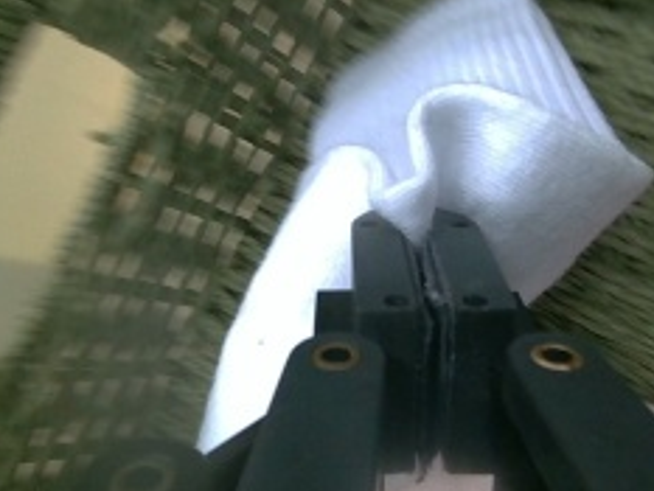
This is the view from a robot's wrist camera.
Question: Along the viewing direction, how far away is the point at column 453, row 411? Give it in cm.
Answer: about 8.2 cm

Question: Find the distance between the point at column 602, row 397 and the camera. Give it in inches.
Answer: about 2.5 in

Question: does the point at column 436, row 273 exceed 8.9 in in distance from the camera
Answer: no

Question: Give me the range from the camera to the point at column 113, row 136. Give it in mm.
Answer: about 152 mm

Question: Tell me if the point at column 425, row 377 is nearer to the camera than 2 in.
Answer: no

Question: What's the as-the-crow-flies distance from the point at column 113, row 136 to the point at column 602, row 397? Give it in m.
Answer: about 0.129 m

